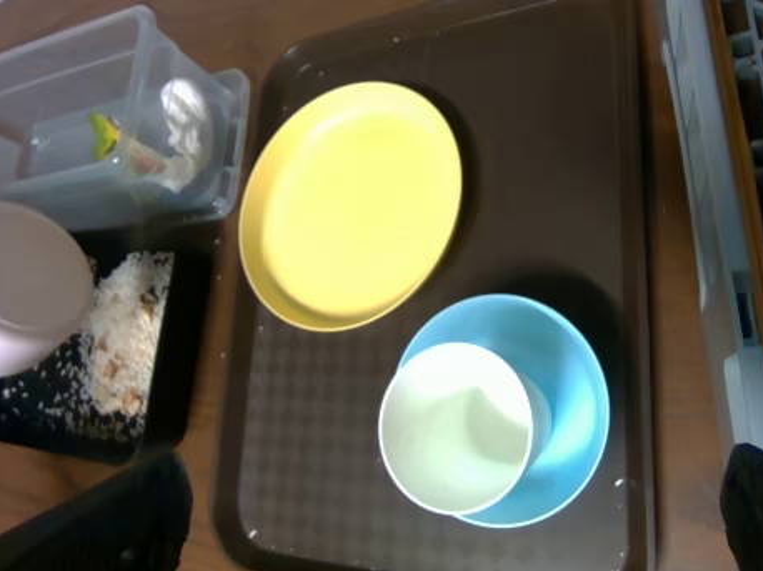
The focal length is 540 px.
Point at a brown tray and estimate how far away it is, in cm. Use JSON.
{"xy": [522, 65], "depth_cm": 36.8}
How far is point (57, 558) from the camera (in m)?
0.066
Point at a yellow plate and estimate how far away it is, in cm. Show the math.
Pixel: (352, 198)
Edge pixels: (292, 323), (408, 91)
Size in the image = sqrt((408 - 292)^2 + (323 - 91)^2) = 259 px
True size: about 18.4 cm
Depth = focal length * true size / size in the image = 540 * 18.4 / 259 = 38.4 cm
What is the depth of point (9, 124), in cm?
55.5
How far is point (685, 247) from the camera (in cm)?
30.3
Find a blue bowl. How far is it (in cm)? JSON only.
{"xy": [507, 323], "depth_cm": 31.2}
